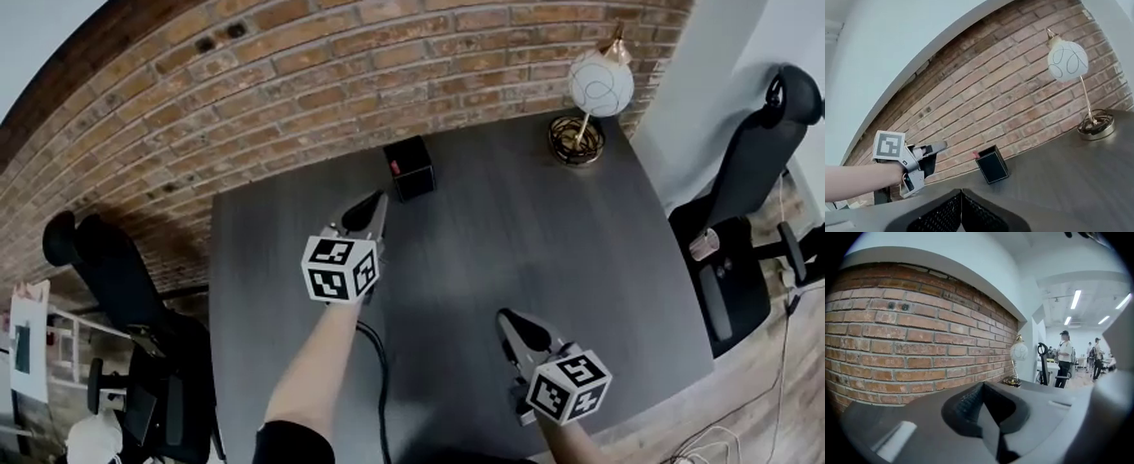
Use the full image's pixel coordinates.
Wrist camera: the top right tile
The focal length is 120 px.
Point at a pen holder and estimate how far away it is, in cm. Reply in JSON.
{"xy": [992, 165], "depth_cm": 43.5}
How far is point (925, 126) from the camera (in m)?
0.744
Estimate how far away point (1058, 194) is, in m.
0.225
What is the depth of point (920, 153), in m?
0.285
